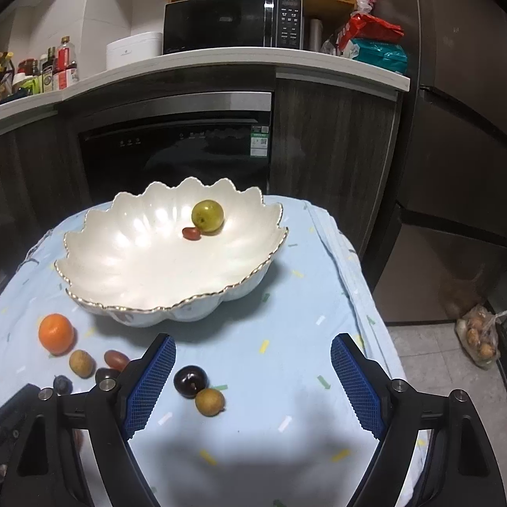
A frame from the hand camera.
**Question:** If the photo were a map with north at the top, would the dark plum be south of the green fruit at (x=207, y=214)?
**Answer:** yes

**Question:** If each were laid down on its own shelf, which would need the longer shelf, the tan fruit at (x=210, y=402) or the green fruit at (x=207, y=214)?
**Answer:** the green fruit

